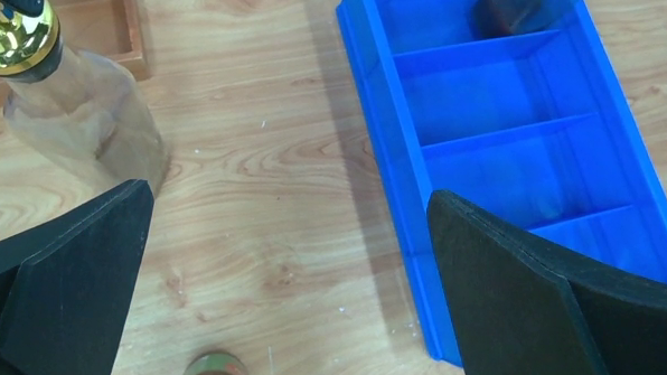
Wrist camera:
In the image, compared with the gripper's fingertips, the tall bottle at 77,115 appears higher.
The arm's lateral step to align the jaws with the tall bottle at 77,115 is 10.1 centimeters to the left.
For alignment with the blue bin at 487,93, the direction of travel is right.
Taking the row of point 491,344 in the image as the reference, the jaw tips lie above it.
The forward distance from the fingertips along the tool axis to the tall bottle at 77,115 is 7.0 centimeters.
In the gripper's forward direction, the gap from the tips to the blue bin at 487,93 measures 25.7 centimeters.
